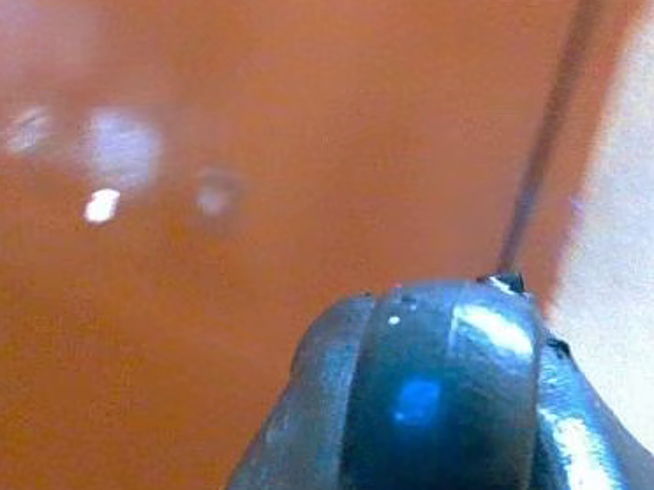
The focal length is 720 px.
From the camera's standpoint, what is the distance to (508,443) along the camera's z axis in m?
0.056

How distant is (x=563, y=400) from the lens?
0.064m

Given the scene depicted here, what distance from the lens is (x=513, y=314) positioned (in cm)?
6.1

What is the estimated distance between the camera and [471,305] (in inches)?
2.38

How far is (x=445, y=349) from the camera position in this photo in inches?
2.25

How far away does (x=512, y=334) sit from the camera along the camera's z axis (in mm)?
59

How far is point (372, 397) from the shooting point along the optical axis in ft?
0.190

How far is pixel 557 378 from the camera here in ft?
0.217

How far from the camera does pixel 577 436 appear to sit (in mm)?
62

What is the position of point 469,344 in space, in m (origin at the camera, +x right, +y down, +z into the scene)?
(0.012, 0.008, 0.058)
